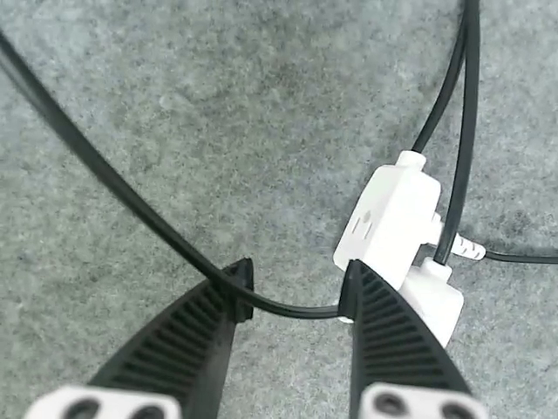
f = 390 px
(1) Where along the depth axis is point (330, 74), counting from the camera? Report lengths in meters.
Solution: 0.174 meters
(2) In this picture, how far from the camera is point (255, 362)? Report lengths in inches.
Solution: 7.4 inches
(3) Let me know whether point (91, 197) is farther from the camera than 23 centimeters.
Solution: no
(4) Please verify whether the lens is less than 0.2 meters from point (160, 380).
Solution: yes
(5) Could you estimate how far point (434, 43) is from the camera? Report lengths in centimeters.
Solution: 17.6 centimeters
